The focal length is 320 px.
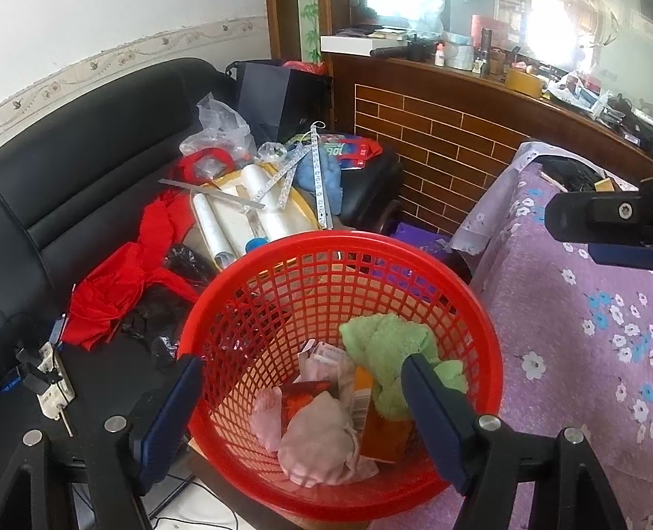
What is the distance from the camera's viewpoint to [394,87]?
869 millimetres

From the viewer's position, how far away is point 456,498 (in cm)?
14.3

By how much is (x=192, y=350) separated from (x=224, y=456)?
6.9 cm

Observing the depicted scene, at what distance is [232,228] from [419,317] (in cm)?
55.2

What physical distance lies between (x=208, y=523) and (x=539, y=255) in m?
0.95

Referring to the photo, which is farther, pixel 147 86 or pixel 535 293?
pixel 147 86

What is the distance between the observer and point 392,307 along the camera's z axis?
282 mm

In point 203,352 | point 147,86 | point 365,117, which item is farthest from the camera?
point 365,117

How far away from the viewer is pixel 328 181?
2.742ft

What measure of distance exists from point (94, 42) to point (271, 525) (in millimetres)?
1351

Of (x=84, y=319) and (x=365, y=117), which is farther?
(x=365, y=117)

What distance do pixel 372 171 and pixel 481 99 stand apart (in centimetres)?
39.0

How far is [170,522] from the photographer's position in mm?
587

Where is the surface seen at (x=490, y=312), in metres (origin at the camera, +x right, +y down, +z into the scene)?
(0.150, 0.042, 0.259)

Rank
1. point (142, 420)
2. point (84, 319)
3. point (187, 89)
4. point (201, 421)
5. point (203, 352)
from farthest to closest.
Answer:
point (187, 89) → point (84, 319) → point (203, 352) → point (201, 421) → point (142, 420)

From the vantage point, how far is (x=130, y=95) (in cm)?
72.1

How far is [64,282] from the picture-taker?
62.4 cm

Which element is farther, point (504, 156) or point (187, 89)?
point (187, 89)

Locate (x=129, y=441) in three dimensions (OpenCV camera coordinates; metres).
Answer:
(-0.050, 0.046, 0.061)

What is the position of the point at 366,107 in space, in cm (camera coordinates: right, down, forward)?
(14.2, -53.9, 98.9)

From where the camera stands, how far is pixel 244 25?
1.10 meters

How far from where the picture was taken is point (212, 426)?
0.501 feet

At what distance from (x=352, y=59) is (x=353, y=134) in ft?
0.89
